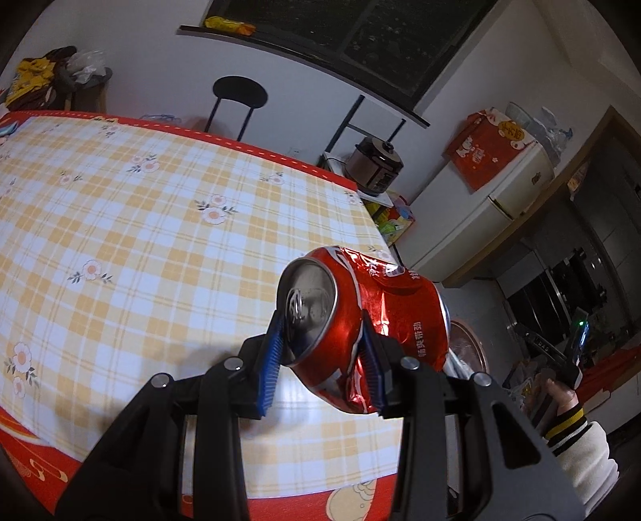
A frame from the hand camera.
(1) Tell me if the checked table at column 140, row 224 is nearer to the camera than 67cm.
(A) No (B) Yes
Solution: (B)
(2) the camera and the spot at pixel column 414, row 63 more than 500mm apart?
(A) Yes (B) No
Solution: (A)
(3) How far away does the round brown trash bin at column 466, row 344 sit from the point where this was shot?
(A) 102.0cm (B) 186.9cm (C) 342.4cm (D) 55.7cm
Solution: (D)
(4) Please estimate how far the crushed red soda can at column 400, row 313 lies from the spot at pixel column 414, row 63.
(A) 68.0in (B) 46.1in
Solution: (A)
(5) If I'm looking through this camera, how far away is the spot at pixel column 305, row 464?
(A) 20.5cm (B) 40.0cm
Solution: (A)
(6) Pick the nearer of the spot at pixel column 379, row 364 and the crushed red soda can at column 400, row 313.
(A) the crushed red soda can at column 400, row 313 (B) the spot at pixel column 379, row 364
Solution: (B)
